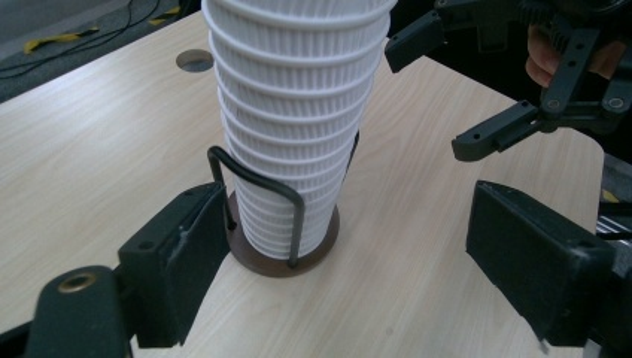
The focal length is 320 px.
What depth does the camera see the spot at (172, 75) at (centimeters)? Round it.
~40 cm

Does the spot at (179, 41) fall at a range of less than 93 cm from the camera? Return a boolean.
True

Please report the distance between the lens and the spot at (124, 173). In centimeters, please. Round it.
~32 cm

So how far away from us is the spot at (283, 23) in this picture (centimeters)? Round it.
~11 cm

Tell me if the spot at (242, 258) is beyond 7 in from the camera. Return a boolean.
True

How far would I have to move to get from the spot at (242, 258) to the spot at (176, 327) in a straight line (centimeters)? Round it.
~21 cm

